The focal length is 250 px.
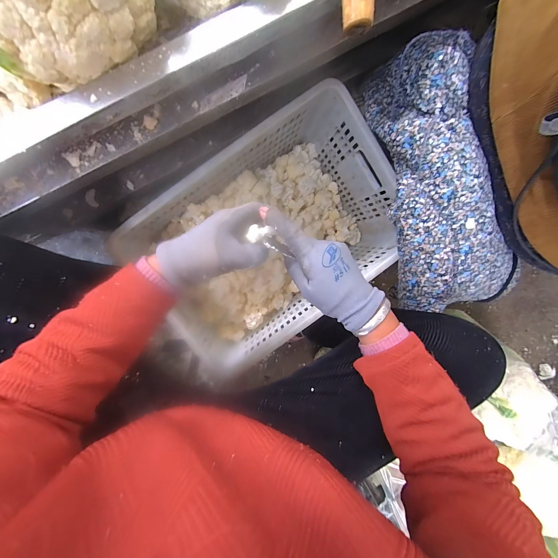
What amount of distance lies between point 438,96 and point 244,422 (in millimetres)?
491

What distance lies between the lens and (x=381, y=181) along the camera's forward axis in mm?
510

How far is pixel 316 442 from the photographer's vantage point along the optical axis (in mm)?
338

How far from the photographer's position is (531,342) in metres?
0.87

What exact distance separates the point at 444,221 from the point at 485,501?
334 mm

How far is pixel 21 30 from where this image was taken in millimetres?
205

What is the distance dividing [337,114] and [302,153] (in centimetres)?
15.7

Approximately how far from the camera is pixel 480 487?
0.23 m

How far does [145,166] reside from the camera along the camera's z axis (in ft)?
1.48

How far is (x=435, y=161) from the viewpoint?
366mm

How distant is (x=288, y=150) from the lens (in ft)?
2.13

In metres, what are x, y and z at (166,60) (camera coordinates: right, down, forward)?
(-0.115, -0.223, 0.256)

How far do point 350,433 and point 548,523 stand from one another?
54.3cm

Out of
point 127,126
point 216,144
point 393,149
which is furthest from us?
point 216,144

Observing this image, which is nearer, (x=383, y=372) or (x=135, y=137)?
(x=383, y=372)

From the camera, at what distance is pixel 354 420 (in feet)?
1.14

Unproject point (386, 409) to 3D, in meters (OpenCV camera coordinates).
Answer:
(0.124, 0.151, 0.289)

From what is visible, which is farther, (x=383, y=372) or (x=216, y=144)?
(x=216, y=144)

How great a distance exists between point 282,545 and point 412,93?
1.790ft

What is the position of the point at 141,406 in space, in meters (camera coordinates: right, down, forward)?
(-0.182, 0.168, 0.330)

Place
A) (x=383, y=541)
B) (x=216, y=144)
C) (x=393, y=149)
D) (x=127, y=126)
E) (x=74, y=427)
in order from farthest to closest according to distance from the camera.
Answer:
(x=216, y=144), (x=393, y=149), (x=127, y=126), (x=74, y=427), (x=383, y=541)

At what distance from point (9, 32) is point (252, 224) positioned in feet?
0.82

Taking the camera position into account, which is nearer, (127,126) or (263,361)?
(127,126)
